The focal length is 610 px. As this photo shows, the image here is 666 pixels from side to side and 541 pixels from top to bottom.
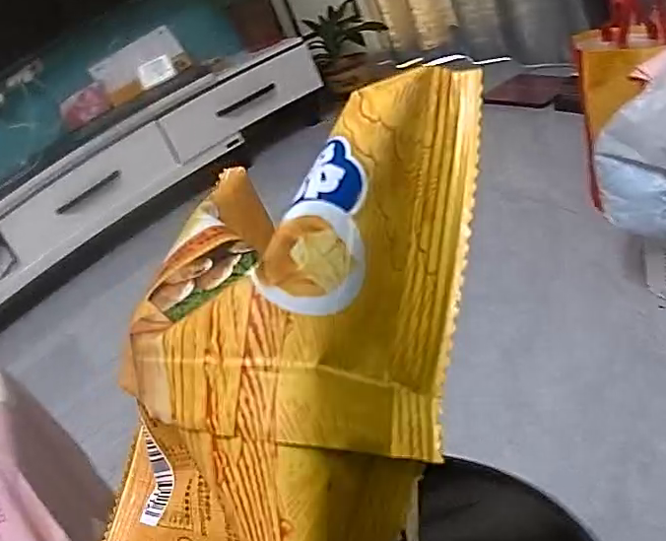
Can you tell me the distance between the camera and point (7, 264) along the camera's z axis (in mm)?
1761

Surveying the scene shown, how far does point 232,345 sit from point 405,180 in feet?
0.126

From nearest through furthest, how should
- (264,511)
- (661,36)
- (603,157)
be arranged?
(264,511) → (603,157) → (661,36)

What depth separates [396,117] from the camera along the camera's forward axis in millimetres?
101

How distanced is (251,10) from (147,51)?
1.389ft

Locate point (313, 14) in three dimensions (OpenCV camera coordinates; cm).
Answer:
(-8.6, -109.4, 241.5)

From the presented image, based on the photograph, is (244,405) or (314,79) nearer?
(244,405)

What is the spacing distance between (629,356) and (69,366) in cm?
124.6

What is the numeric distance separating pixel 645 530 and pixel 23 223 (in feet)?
5.959

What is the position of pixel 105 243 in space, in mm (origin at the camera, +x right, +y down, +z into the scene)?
(-762, -111, 1956)

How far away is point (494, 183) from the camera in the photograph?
1417 millimetres

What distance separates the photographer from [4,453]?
399 mm

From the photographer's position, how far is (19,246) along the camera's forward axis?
5.708ft

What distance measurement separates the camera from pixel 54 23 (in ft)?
6.129

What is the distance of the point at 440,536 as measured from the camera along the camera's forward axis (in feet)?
0.809

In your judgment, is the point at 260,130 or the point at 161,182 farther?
the point at 260,130

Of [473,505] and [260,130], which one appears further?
[260,130]

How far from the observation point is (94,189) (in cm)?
183.9

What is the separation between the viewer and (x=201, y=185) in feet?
6.968

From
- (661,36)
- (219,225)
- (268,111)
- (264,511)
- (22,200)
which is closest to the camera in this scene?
(264,511)

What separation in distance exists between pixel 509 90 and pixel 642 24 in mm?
875

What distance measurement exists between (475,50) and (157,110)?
1256 millimetres

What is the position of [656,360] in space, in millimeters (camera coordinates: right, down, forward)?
(472, 114, 792)
